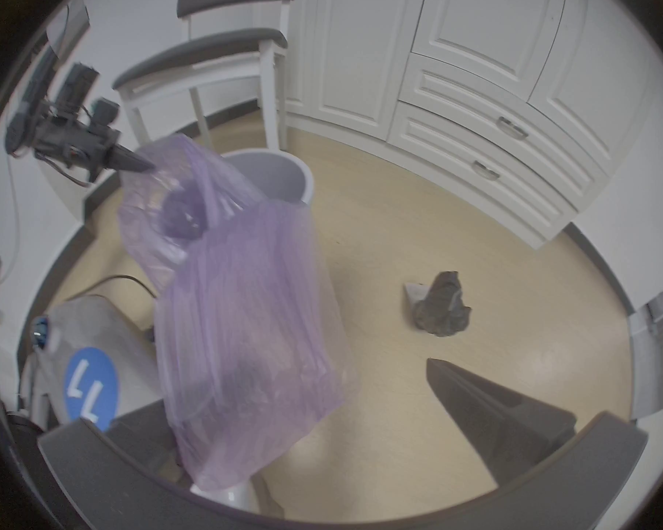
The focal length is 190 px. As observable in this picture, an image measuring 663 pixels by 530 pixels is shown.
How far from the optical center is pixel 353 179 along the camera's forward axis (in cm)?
65.6

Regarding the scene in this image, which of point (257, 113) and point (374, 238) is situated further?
point (257, 113)

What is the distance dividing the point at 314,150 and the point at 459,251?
69.9cm

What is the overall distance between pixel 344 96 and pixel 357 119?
0.112 metres

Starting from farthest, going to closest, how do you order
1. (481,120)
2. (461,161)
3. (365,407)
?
(461,161)
(481,120)
(365,407)

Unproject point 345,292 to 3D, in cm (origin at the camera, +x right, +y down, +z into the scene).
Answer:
(3.2, 6.0, 42.1)

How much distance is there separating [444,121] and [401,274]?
1.860 feet

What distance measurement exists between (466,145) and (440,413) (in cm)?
80.2

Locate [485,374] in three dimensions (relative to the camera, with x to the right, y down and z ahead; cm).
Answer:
(35.7, 25.4, 32.4)

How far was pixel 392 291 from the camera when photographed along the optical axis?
0.428 metres

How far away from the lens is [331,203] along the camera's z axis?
57.3 cm

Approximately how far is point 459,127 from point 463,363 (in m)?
0.722

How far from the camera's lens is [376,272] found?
1.486 ft

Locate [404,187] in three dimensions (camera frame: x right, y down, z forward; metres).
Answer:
(0.276, -0.294, 0.663)

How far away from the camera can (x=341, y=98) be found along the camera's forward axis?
25.43 inches

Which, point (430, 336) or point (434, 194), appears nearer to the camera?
point (430, 336)

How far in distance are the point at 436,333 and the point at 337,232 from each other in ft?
1.134

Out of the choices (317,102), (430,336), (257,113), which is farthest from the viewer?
(257,113)

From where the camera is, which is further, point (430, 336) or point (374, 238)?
point (374, 238)

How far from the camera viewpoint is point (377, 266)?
46.3 cm

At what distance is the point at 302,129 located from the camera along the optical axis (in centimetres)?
87.6

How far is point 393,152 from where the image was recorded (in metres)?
0.718

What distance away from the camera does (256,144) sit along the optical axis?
0.766 m
